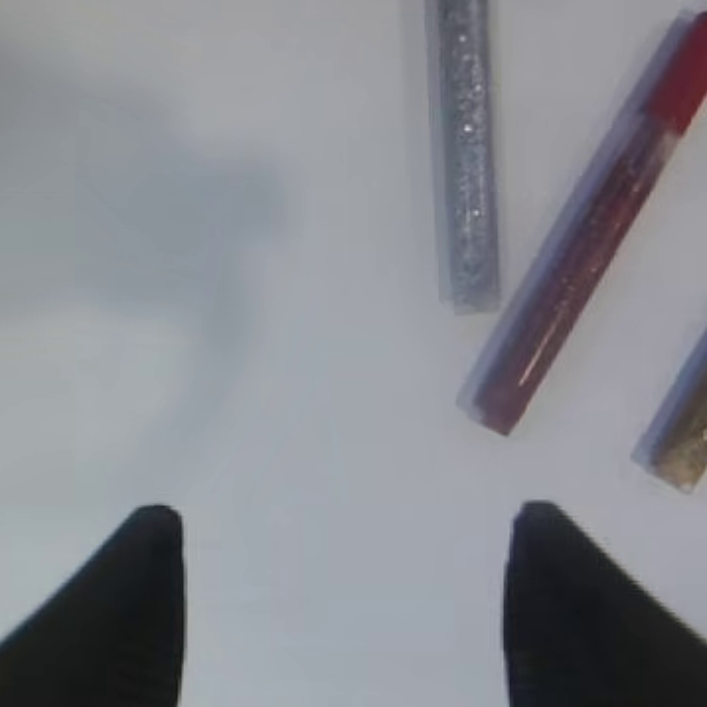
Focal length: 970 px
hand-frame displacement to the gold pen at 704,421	Right 10 cm / down 5 cm / forward 15 cm
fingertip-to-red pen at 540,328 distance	17 cm
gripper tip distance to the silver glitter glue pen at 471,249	17 cm
